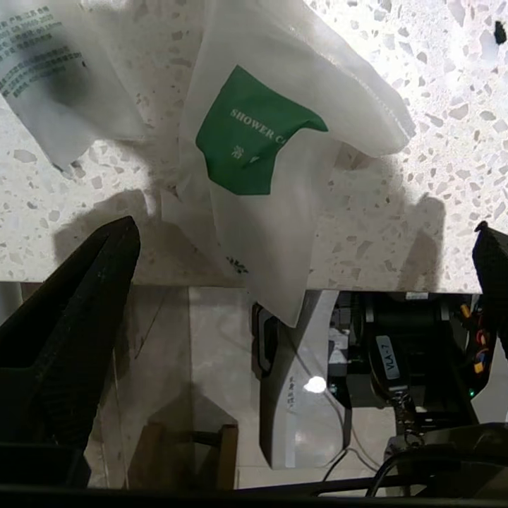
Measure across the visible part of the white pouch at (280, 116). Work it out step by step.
Actual size ≈ 7.2 cm
Edge pixels: (199, 247), (333, 31)
Apparent size = √((333 − 199)² + (247 − 31)²) = 254 px
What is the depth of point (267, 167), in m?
0.117
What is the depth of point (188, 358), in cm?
122.5
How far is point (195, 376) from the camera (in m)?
1.242
